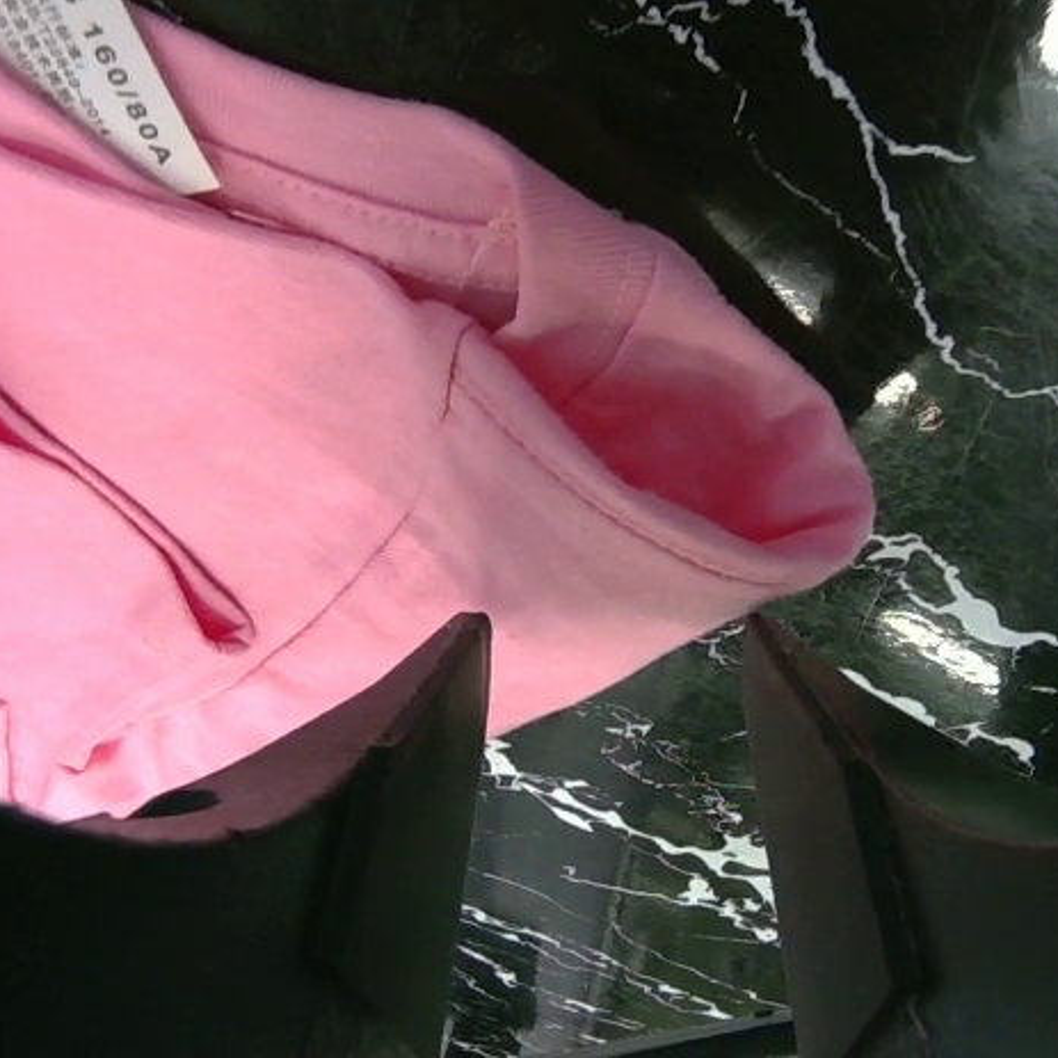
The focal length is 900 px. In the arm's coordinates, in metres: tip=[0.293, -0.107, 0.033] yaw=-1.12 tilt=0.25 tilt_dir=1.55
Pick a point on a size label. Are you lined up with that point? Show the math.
Size label: pixel (53, 19)
Where the gripper would land: (613, 635)
Error right in the picture ≈ -0.075 m
Error up in the picture ≈ 0.086 m
Picture right, in the arm's axes = (cos(yaw), sin(yaw)) = (cos(-1.12), sin(-1.12)) = (0.436, -0.900)
Picture up, in the arm's axes = (-sin(yaw), cos(yaw)) = (0.900, 0.436)
Move = error right · picture right + error up · picture up = -0.075 · (0.436, -0.900) + 0.086 · (0.900, 0.436) = (0.045, 0.105) m
Target = tip + move = (0.293, -0.107) + (0.045, 0.105) = (0.338, -0.002) m
Length of the move = √(0.045² + 0.105²) = 0.114 m
Lined up (within 0.02 m)? 0.114 ≥ 0.02, so no
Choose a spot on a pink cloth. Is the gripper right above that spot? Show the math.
Pink cloth: pixel (220, 442)
Where the gripper would land: (613, 635)
Error right in the picture ≈ -0.075 m
Error up in the picture ≈ 0.016 m
Picture right, in the arm's axes = (cos(yaw), sin(yaw)) = (cos(-1.12), sin(-1.12)) = (0.436, -0.900)
Picture up, in the arm's axes = (-sin(yaw), cos(yaw)) = (0.900, 0.436)
Move = error right · picture right + error up · picture up = -0.075 · (0.436, -0.900) + 0.016 · (0.900, 0.436) = (-0.018, 0.074) m
Target = tip + move = (0.293, -0.107) + (-0.018, 0.074) = (0.275, -0.033) m
Length of the move = √((-0.018)² + 0.074²) = 0.076 m
Lined up (within 0.02 m)? 0.076 ≥ 0.02, so no
